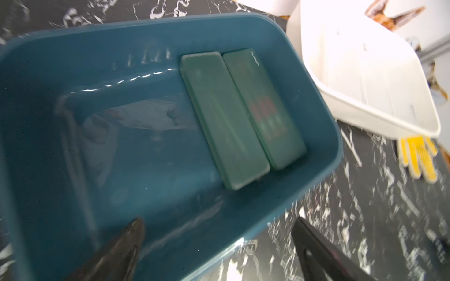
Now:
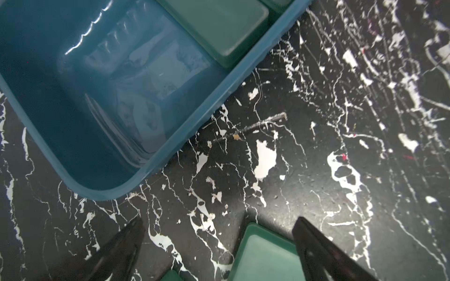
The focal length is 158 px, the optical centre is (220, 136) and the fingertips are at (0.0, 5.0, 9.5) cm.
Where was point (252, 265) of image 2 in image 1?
out of view
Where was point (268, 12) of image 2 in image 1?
[269, 168]
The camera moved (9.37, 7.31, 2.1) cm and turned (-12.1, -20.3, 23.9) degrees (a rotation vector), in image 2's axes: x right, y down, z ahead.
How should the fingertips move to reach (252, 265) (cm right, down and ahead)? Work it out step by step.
In image 1: out of view, so can't triangulate
Depth ~ 14.8 cm
Right of the camera ~ 3.1 cm
Down from the camera ~ 11.4 cm
From the fingertips = (right, down, depth) - fingertips = (3.1, 11.4, 14.8) - (0.0, 5.0, 9.5) = (3.1, 6.4, 5.3) cm
Between the fingers? no
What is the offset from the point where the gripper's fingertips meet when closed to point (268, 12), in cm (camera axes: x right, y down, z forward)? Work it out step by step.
In image 1: (269, 168)
Lens distortion: small, but non-square pixels can throw off triangulation
Depth ~ 16.2 cm
Right of the camera ~ 5.0 cm
Down from the camera ~ -12.0 cm
From the fingertips = (right, down, depth) - fingertips = (5.0, -12.0, 16.2) - (0.0, 5.0, 9.5) = (5.0, -17.0, 6.7) cm
Between the fingers? no
